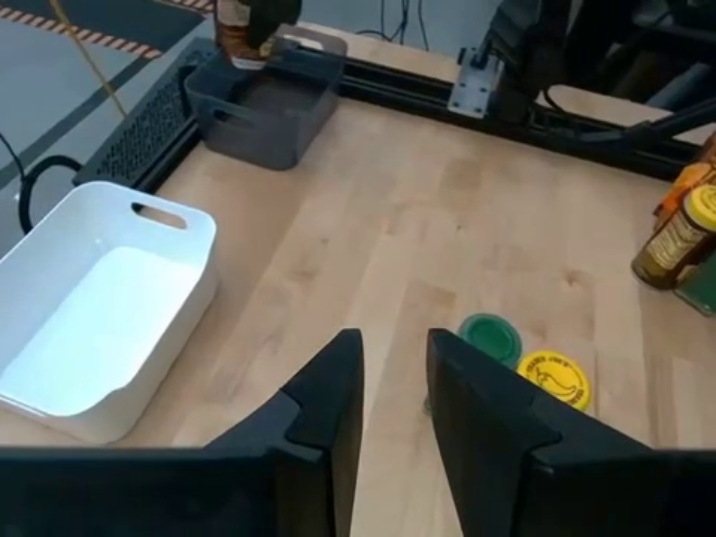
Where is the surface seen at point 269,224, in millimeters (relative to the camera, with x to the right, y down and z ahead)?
(-97, -48, 526)

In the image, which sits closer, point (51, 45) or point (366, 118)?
point (366, 118)

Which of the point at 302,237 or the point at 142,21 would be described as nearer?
the point at 302,237

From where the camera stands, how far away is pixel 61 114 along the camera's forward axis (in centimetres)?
190.8

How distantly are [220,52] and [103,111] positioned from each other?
64.80 inches

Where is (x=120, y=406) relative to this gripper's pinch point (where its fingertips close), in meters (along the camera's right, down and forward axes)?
(-0.178, 0.078, 0.229)

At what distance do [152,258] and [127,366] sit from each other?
0.380ft

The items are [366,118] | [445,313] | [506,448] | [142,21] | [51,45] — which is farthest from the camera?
[142,21]

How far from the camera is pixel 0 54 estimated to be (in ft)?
7.03

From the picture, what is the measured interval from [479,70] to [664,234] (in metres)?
0.38

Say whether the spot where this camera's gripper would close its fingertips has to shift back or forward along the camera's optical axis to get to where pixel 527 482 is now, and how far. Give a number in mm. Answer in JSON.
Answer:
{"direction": "back", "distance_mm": 52}

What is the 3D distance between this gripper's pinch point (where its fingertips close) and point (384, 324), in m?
0.35

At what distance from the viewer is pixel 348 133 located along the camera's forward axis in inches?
25.18

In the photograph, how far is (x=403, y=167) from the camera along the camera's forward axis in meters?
0.61

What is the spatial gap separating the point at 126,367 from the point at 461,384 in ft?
1.29

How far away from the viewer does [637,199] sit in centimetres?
61.5

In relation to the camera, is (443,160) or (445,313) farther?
(443,160)

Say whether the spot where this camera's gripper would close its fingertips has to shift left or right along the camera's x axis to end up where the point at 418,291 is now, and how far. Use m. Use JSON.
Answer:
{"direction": "right", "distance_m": 0.053}

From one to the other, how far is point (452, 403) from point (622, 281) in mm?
516

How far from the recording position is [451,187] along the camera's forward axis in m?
0.59

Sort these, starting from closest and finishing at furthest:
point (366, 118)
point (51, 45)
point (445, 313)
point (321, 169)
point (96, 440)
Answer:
1. point (96, 440)
2. point (445, 313)
3. point (321, 169)
4. point (366, 118)
5. point (51, 45)

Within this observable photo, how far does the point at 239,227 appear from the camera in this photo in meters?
0.52

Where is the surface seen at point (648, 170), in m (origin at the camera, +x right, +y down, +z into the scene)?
(0.384, -0.129, 0.643)

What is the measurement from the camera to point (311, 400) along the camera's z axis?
0.231 ft

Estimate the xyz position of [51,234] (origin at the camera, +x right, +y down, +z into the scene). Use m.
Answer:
(-0.259, -0.028, 0.401)

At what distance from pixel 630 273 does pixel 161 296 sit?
19.29 inches

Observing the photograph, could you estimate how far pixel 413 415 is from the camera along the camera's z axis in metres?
0.41
